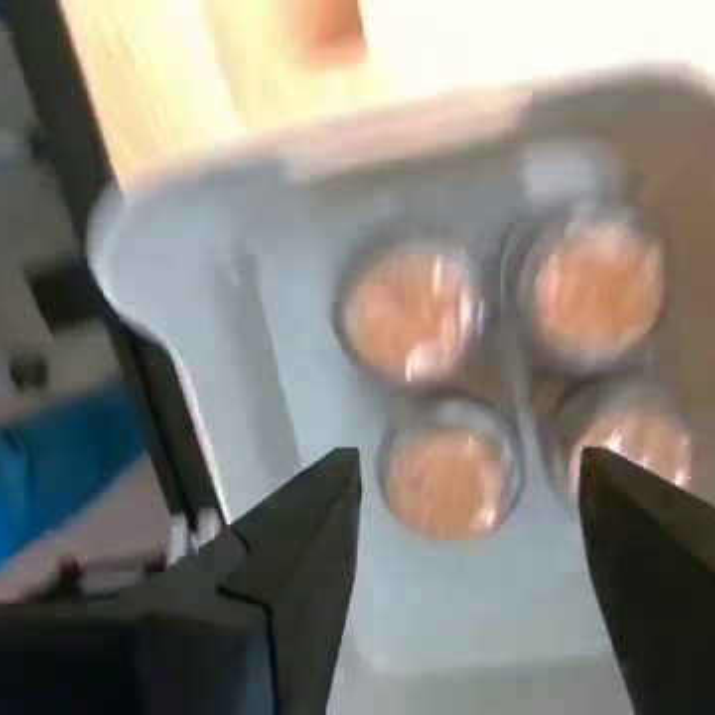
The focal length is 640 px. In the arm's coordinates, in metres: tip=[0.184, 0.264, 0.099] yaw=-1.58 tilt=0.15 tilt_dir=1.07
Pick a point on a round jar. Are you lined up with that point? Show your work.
Round jar: pixel (412, 294)
Where the gripper would land: (483, 324)
Error right in the picture ≈ -0.017 m
Error up in the picture ≈ 0.018 m
Picture right, in the arm's axes = (cos(yaw), sin(yaw)) = (cos(-1.58), sin(-1.58)) = (-0.009, -1.000)
Picture up, in the arm's axes = (-sin(yaw), cos(yaw)) = (1.000, -0.009)
Move = error right * picture right + error up * picture up = -0.017 * (-0.009, -1.000) + 0.018 * (1.000, -0.009) = (0.018, 0.017) m
Target = tip + move = (0.184, 0.264) + (0.018, 0.017) = (0.202, 0.281) m
Distance to move = sqrt(0.018^2 + 0.017^2) = 0.025 m
Lined up (within 0.02 m)? 0.025 >= 0.02, so no
